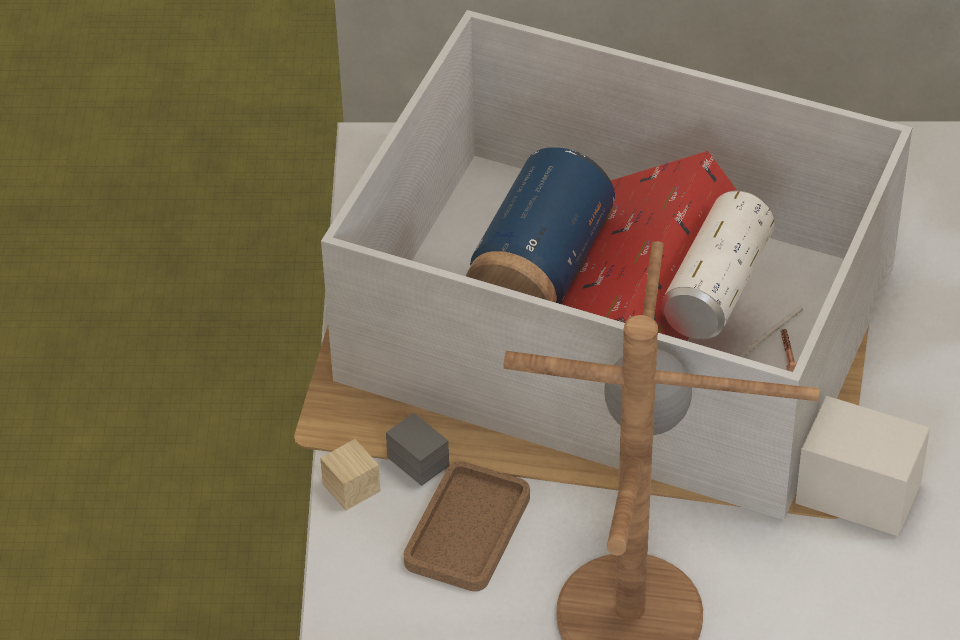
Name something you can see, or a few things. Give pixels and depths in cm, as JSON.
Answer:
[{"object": "can", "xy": [718, 265], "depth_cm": 215.4}, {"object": "box", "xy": [862, 465], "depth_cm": 214.0}]

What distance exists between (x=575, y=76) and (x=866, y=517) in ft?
1.535

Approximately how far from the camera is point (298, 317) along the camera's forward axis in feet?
11.860

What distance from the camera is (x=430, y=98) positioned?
231.5 centimetres

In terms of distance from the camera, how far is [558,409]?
2209 mm

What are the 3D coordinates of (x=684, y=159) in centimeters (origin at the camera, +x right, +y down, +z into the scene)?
(17.1, -13.4, 227.6)

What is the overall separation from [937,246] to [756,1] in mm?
347

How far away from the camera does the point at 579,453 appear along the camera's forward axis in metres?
2.239

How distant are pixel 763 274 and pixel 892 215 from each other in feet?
0.460

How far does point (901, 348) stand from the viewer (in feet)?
7.613

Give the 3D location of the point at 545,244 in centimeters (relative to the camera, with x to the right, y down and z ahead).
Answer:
(5.2, -6.0, 218.0)

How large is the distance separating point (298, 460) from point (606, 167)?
1.126 m

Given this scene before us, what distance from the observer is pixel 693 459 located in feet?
7.171

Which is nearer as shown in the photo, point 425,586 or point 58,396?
point 425,586

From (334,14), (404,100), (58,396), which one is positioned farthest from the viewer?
(334,14)

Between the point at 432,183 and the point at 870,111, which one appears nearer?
the point at 432,183

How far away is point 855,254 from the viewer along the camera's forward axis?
2.158 m

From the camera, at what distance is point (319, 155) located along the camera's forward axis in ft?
12.541
